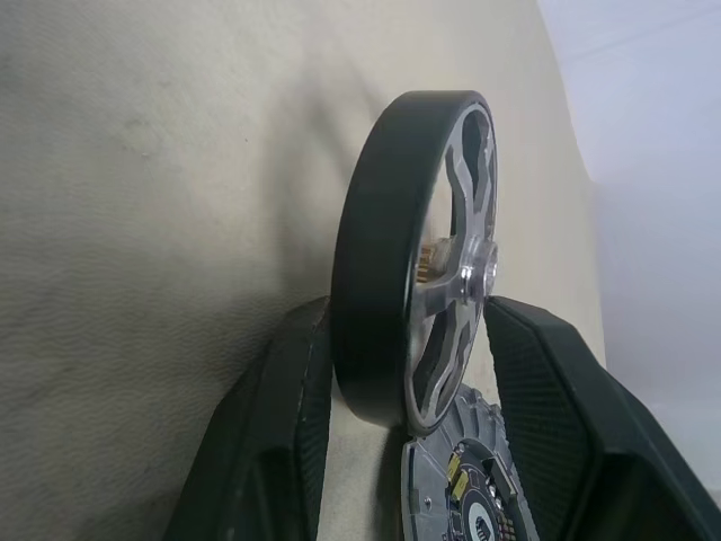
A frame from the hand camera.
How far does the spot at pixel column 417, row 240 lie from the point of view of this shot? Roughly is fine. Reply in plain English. I'd say 8cm.
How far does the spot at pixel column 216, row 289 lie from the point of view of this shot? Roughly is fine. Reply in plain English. I'd say 8cm.
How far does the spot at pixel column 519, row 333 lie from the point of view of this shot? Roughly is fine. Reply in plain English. I'd say 8cm.
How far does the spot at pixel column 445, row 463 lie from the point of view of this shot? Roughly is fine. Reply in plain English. I'd say 14cm.
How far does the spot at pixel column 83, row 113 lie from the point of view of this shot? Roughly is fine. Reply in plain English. I'd say 7cm.
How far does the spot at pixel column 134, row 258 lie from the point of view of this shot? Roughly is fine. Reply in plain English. I'd say 7cm.
